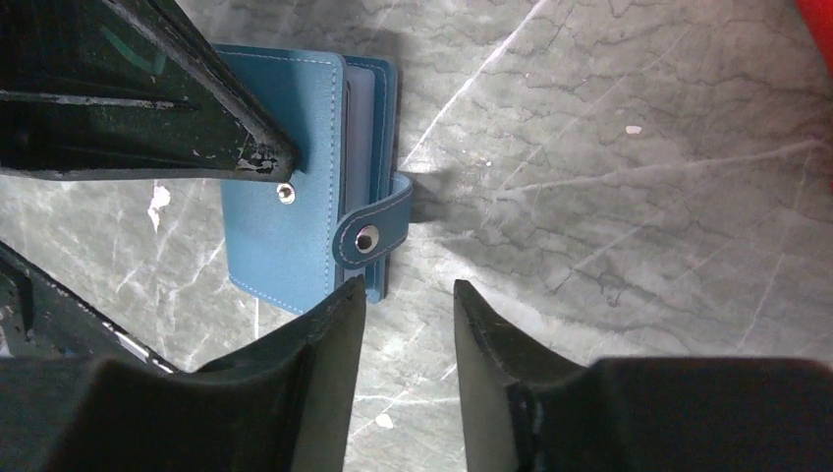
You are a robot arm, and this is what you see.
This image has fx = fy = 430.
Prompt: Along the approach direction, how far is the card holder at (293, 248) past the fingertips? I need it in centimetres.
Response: In the gripper's forward direction, the gap from the tips to the card holder at (293, 248) measures 2.5 centimetres.

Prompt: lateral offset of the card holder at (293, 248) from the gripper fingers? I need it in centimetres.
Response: Measured left/right from the fingertips, the card holder at (293, 248) sits 4.7 centimetres left.

